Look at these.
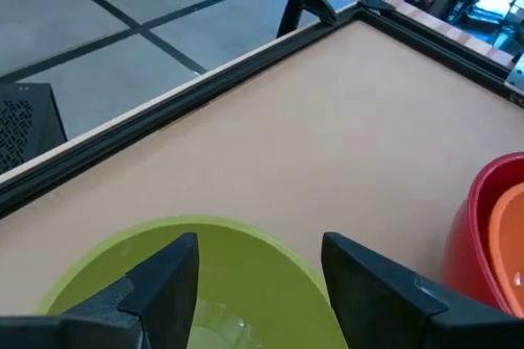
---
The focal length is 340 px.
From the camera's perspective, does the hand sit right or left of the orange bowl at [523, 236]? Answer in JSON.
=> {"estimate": "left"}
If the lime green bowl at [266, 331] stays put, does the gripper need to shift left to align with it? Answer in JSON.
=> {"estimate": false}
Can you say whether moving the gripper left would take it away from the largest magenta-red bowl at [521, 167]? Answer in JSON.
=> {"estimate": true}
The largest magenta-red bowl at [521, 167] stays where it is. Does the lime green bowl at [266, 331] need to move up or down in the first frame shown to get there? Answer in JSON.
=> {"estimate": "up"}
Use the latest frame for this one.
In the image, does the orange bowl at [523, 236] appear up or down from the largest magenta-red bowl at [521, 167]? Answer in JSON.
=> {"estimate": "down"}
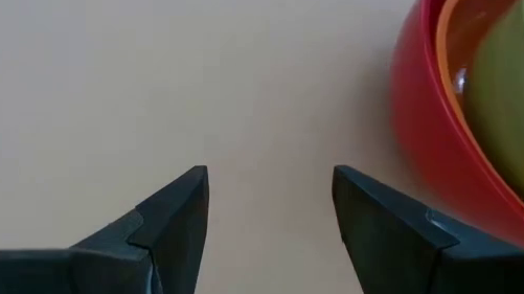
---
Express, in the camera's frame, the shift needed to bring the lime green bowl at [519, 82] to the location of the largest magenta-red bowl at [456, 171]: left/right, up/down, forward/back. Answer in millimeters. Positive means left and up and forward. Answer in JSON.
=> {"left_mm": 35, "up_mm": -55, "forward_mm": 7}
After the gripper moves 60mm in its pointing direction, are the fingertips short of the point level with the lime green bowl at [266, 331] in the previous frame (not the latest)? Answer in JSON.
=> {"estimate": true}
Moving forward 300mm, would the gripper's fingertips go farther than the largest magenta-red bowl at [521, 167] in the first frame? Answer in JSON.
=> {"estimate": true}
